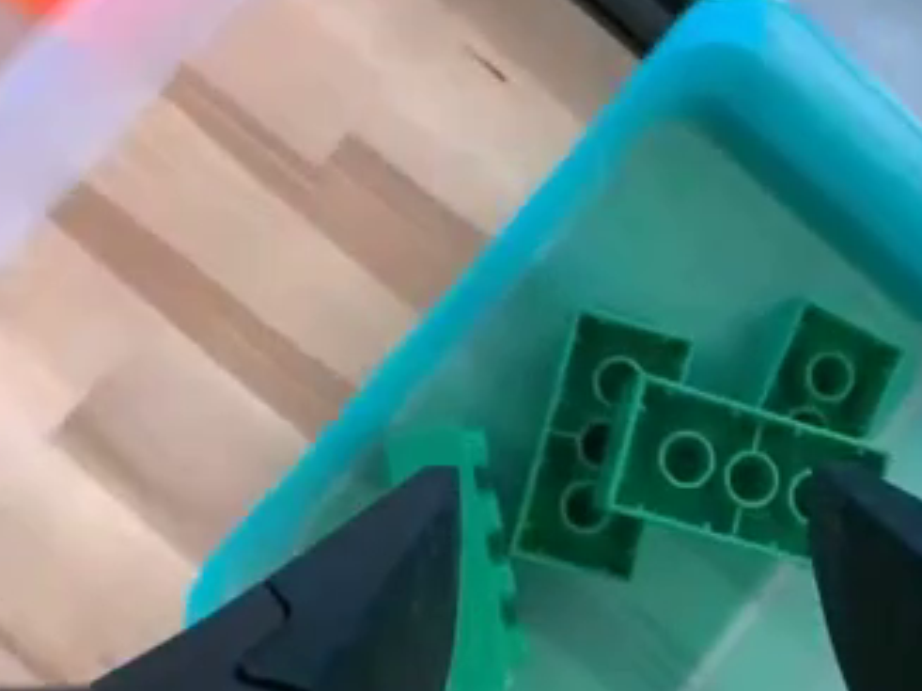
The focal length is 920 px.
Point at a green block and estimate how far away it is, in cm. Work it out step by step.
Pixel: (714, 463)
Opposite edges: (722, 536), (761, 412)
Apparent size = √((761 − 722)² + (536 − 412)²) = 130 px
Physical size ≈ 3.0 cm
Depth = focal length × physical size / apparent size = 920 × 3.0 / 130 = 21.2 cm
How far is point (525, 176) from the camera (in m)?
0.257
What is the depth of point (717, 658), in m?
0.258
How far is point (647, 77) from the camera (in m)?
0.196
